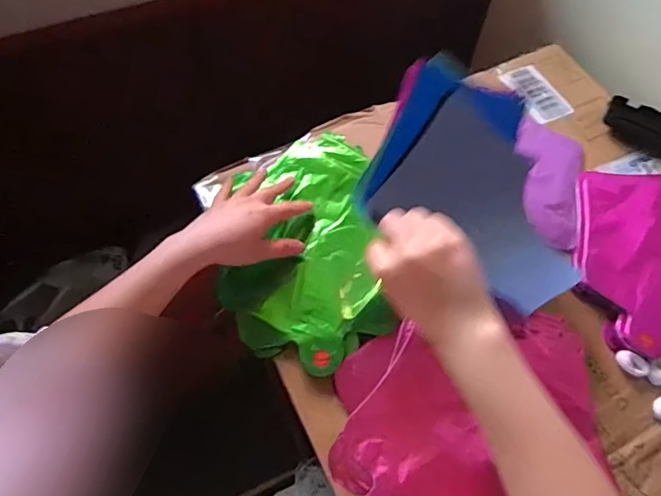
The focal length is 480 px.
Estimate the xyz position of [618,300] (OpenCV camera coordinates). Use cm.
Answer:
(31.8, 5.7, 52.1)

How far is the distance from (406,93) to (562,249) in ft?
0.907

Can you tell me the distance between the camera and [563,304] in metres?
0.530

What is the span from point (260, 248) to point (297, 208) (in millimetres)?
77

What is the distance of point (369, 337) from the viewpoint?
1.638 feet

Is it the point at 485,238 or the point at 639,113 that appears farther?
the point at 639,113

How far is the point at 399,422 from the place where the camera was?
0.467m

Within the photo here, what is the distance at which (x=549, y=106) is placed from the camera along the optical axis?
0.659m

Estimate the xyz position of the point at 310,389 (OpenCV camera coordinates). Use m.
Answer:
(-0.019, 0.138, 0.484)

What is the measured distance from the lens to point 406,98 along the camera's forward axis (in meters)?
0.403

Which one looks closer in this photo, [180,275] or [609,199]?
[180,275]

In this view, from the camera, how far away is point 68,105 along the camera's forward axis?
2.653 feet

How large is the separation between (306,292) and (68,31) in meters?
0.593

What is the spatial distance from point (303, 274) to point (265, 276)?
0.045m

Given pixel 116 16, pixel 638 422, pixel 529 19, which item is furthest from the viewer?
pixel 529 19

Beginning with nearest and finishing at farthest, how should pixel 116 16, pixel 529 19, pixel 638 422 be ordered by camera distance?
1. pixel 638 422
2. pixel 116 16
3. pixel 529 19

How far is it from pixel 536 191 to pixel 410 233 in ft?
0.935

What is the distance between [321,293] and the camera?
51.7 centimetres

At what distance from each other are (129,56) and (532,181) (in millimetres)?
704

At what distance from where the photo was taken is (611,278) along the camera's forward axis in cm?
53.4

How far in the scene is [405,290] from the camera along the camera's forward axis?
35.7cm

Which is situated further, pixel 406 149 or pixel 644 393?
pixel 644 393

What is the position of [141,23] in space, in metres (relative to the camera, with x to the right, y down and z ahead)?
(-0.326, -0.388, 0.832)
